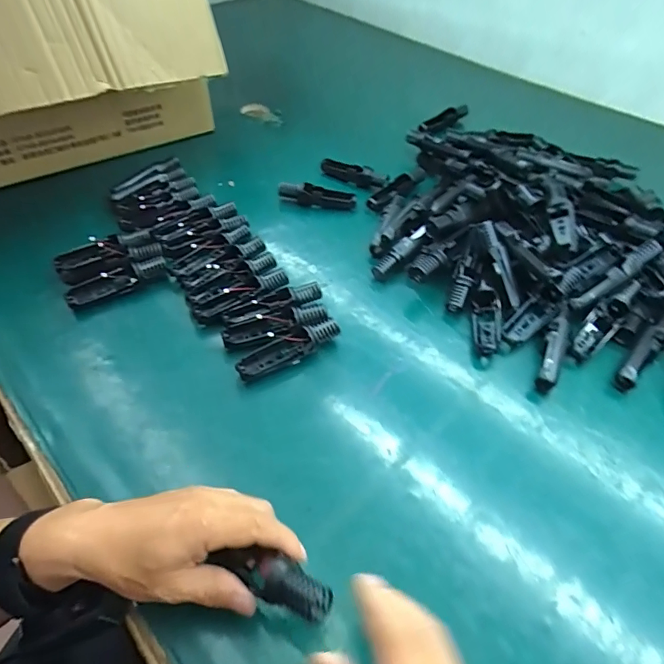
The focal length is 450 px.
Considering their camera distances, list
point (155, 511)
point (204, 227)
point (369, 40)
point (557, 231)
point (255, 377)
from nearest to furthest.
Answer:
point (155, 511) → point (255, 377) → point (557, 231) → point (204, 227) → point (369, 40)

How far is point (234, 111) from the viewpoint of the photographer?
921 mm

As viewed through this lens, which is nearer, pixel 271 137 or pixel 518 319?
pixel 518 319

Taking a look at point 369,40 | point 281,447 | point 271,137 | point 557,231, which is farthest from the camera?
point 271,137

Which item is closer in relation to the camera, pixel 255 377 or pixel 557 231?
pixel 255 377

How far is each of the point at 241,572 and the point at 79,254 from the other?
47.2 centimetres

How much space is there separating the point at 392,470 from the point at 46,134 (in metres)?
0.691

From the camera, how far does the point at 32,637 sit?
0.320 meters

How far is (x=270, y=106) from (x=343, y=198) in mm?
370

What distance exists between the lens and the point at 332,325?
51.2cm

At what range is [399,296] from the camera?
59.3 centimetres

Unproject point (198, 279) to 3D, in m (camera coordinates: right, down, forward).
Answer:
(-0.171, -0.067, 0.577)

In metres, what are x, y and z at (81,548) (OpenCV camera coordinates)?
(-0.165, 0.143, 0.297)

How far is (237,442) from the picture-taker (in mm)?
448

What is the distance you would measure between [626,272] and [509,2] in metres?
1.162

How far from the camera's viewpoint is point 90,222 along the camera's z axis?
64.1 cm

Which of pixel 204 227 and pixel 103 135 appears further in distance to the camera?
pixel 103 135

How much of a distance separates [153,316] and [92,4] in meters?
0.433

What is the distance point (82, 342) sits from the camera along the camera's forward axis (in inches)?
21.34

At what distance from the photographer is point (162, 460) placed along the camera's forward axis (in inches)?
17.26

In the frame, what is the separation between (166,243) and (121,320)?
12.8 centimetres

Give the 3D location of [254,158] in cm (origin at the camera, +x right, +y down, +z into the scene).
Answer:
(-19.4, -43.4, 112.4)

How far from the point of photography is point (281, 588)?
0.971ft
